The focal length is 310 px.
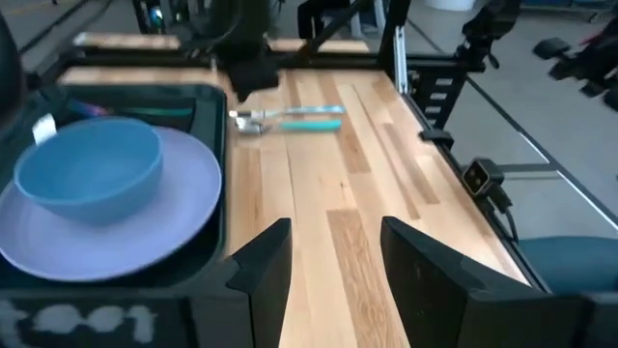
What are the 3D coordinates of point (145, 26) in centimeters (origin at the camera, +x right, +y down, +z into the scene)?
(-128.5, -116.7, 240.5)

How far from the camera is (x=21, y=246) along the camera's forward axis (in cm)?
33.4

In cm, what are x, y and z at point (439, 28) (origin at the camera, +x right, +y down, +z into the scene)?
(147.9, -170.4, 356.4)

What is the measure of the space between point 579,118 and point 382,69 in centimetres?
254.8

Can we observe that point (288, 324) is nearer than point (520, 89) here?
Yes

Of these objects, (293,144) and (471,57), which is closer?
(293,144)

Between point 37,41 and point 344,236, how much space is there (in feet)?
11.40

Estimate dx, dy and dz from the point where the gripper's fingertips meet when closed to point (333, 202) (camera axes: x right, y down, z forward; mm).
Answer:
(23, 18, 346)

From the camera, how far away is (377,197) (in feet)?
1.54

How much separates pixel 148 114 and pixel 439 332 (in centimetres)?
60.6

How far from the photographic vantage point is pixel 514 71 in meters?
3.01

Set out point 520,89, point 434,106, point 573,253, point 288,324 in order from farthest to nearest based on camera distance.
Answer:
point 520,89 > point 434,106 > point 573,253 > point 288,324

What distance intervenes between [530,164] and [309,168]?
80.38 inches

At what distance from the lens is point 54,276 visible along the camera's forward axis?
12.24 inches

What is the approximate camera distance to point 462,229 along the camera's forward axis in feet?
1.44

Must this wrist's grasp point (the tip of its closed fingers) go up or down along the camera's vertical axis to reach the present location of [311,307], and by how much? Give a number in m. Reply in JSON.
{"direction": "down", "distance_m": 0.124}

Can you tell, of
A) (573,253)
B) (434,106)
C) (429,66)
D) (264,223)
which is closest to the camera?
(264,223)

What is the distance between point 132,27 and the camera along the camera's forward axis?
292.4 centimetres

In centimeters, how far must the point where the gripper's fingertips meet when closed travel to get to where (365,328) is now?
26.6

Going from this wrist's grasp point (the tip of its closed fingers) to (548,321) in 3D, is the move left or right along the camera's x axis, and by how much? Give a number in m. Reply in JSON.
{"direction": "right", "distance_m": 0.022}

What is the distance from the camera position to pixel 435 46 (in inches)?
123.34

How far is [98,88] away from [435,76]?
0.77 m

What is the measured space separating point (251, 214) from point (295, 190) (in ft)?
0.25

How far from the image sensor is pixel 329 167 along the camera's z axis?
0.51m

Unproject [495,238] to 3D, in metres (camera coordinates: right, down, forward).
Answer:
(0.258, 0.085, 0.433)

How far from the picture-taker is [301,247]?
39.6 cm

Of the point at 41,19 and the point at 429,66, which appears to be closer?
the point at 429,66
